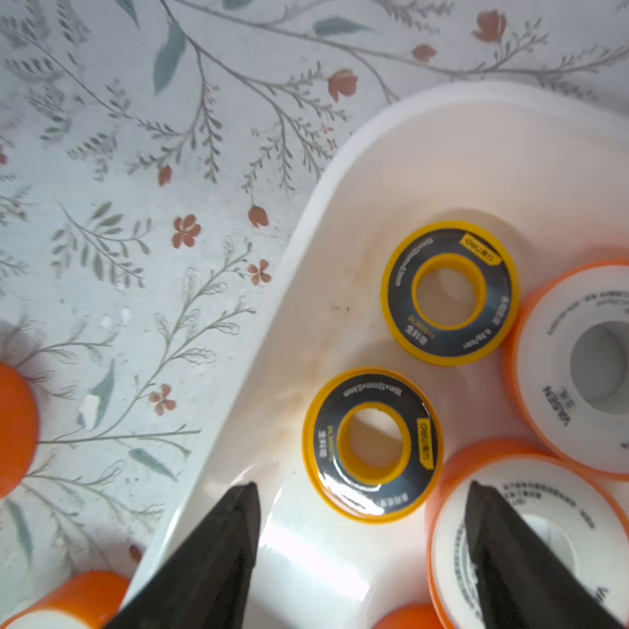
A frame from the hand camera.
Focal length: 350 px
The distance from the fingertips to the black-ringed spool at [330, 452] is 48 mm.
Along the gripper's pointing direction, the storage box at [570, 142] lies ahead of the fingertips by 51 mm.
Lining up the fingers on the storage box at [570, 142] means moving them 61 mm right and 82 mm up.
